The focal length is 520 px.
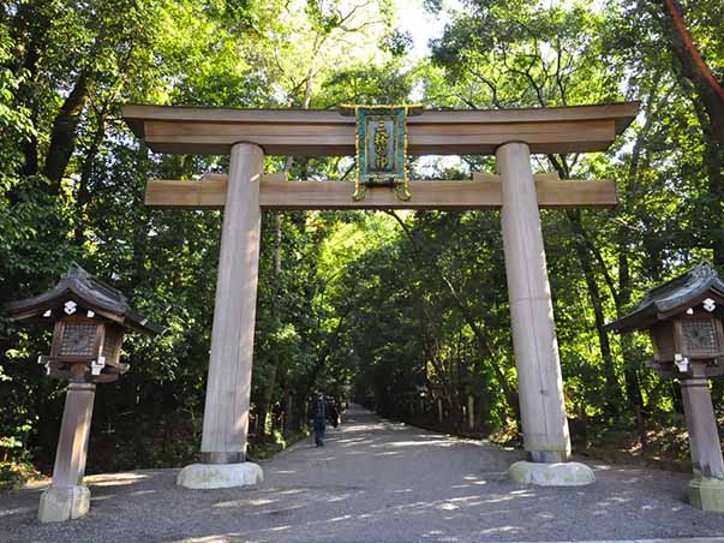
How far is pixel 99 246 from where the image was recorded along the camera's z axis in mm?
9858

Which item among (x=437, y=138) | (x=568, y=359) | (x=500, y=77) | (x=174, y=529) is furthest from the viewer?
(x=500, y=77)

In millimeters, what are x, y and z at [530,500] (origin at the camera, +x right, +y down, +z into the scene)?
(2016, 2732, 6155)

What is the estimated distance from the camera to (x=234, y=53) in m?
13.0

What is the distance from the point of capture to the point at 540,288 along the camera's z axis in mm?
7649

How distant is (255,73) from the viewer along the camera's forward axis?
15269 mm

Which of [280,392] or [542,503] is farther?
[280,392]

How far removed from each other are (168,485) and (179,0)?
8.76 m

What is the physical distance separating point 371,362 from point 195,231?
67.4ft

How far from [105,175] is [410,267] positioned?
27.9 feet

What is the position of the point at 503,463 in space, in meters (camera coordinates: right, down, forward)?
(2.76, 3.71, 10.00)

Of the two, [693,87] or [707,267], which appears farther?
[693,87]

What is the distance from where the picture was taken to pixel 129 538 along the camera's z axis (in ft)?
16.5

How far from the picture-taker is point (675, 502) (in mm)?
5933

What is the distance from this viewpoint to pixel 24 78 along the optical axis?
8.47 metres

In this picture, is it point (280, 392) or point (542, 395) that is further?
point (280, 392)

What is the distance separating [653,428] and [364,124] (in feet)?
28.6

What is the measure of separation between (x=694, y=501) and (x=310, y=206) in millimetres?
6456

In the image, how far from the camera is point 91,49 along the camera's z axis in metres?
9.30

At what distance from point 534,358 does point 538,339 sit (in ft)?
0.93

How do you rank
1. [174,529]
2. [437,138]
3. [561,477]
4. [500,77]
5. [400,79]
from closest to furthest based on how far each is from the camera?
[174,529]
[561,477]
[437,138]
[500,77]
[400,79]

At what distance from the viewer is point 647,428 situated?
10.9 m

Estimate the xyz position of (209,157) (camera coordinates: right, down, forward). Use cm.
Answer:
(-371, -278, 1273)
